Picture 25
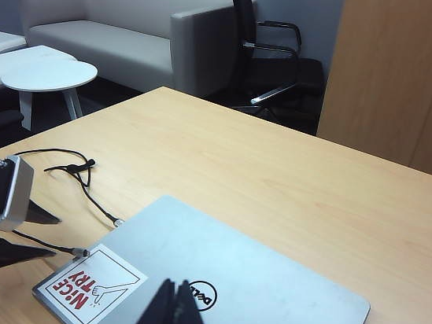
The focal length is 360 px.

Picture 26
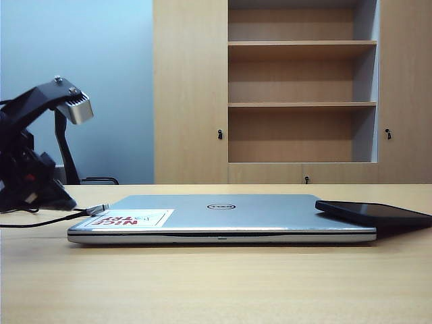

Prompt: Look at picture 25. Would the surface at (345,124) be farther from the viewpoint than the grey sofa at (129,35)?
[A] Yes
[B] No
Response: B

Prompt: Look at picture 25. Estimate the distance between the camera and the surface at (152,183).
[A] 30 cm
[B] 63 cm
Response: B

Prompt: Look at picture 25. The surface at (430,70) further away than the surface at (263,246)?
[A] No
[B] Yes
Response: B

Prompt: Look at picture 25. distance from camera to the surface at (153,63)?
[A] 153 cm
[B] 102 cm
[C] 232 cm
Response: C

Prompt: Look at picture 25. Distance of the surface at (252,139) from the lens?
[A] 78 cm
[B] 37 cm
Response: A

